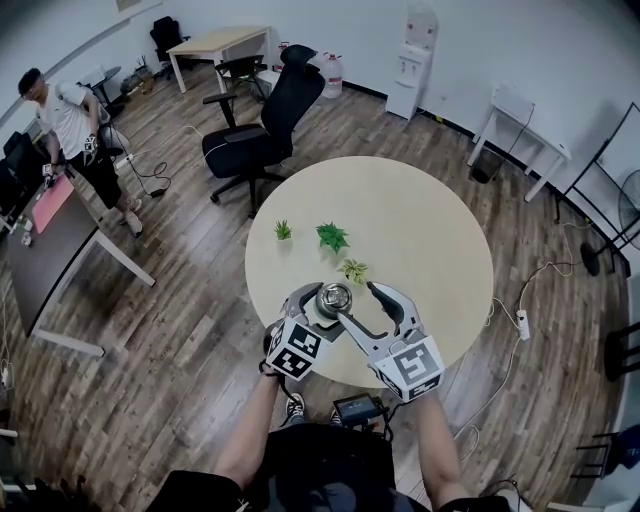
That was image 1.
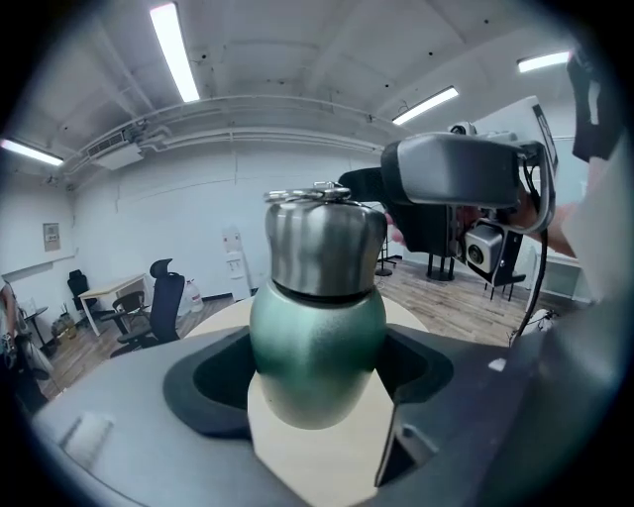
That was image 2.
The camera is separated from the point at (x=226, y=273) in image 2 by 242 cm.
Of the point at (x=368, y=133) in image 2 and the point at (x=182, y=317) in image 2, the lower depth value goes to the point at (x=182, y=317) in image 2.
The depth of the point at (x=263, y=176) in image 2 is 244 cm.
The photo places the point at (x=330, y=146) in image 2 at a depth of 258 cm.
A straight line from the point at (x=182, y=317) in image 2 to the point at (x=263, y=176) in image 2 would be 274 cm long.
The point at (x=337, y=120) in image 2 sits 256 cm from the camera.
